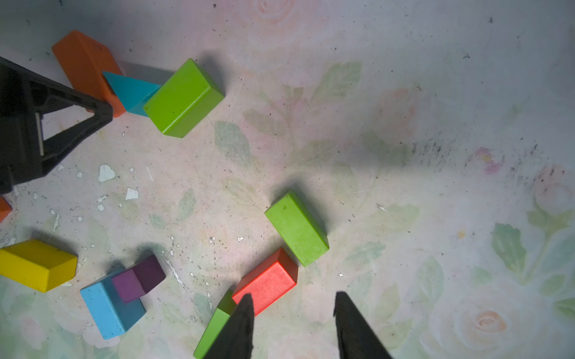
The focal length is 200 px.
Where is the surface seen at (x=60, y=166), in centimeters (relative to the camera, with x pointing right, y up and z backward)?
(-25.7, 1.8, -22.7)

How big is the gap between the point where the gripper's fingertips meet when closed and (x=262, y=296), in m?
0.116

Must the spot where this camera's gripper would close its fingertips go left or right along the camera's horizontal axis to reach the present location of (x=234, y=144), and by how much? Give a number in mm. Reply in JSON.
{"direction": "left", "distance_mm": 56}

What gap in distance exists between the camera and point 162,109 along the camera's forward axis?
0.589ft

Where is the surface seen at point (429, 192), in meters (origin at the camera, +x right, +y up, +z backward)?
(0.139, -0.008, -0.200)

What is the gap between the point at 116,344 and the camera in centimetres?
25.0

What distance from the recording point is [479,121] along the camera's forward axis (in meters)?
0.189

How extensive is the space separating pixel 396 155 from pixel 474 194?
0.273 ft

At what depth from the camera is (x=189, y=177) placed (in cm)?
21.7

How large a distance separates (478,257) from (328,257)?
0.492 feet

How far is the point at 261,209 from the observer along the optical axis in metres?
0.215

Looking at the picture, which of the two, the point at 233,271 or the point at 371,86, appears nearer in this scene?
the point at 371,86

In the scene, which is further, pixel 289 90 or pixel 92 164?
pixel 92 164

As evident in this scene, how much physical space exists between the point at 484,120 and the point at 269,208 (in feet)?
0.703

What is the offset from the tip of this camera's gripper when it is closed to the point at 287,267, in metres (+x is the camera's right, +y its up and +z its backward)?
(-0.002, -0.026, -0.102)

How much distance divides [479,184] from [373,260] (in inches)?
4.85

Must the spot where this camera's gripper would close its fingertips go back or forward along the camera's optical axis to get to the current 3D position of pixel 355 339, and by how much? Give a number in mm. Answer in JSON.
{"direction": "back", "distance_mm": 29}

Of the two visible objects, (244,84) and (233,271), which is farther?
(233,271)

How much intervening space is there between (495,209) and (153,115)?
1.094 feet

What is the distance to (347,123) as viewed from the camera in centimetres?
19.8

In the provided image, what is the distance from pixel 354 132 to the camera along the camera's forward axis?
0.199 meters

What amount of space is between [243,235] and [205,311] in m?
0.098

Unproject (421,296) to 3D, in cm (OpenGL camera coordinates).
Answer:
(14.0, -11.2, -21.3)

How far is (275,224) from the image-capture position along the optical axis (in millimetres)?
185

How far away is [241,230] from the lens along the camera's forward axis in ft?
0.721
